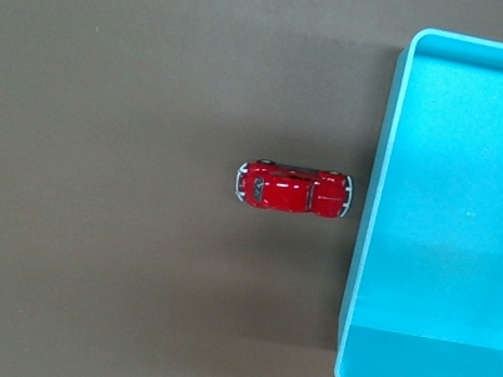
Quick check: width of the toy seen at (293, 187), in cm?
4.6 cm
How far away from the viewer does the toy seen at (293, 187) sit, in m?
0.461 m
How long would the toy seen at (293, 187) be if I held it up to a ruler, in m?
0.115 m
